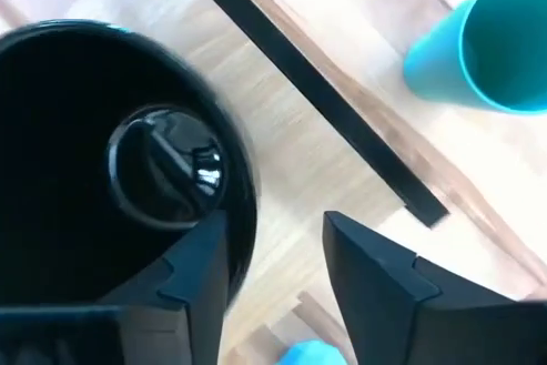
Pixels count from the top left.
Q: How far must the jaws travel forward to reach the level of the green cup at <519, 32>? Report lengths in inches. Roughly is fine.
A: approximately 6 inches
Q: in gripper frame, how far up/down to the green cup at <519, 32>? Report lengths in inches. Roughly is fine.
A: 2 inches up
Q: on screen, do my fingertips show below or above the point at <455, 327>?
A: above
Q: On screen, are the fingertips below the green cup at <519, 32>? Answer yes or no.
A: yes
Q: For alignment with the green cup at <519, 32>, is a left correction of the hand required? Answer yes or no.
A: no
